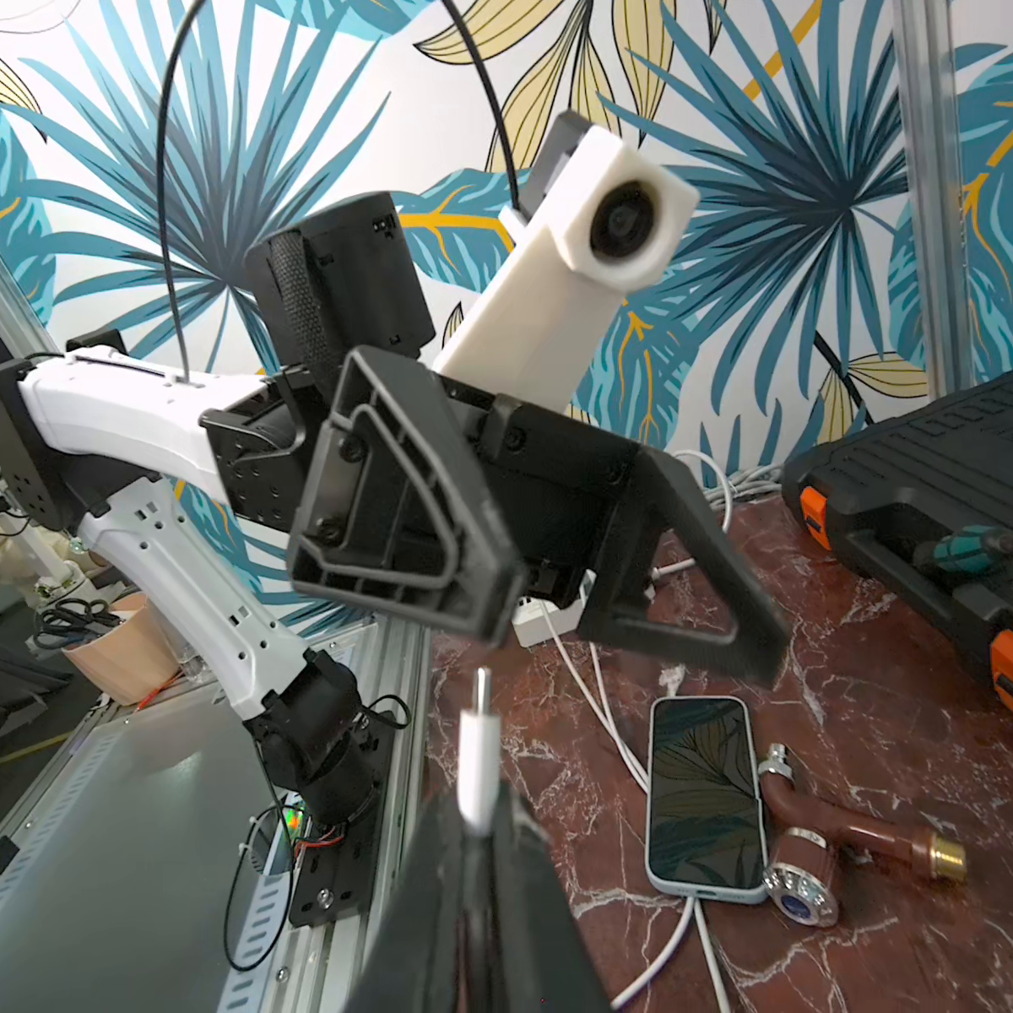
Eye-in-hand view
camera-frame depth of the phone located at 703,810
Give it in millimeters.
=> Roughly 393 millimeters
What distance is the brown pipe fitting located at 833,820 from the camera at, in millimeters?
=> Roughly 348 millimeters
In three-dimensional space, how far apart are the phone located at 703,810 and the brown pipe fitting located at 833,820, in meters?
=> Roughly 0.078 meters
